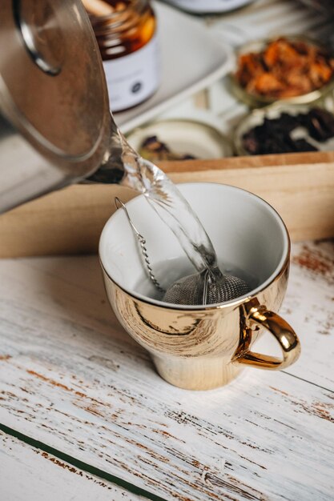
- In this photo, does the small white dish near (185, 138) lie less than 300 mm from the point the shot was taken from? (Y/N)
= N.
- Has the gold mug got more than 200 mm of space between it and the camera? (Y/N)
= Y.
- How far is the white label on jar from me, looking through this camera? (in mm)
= 709
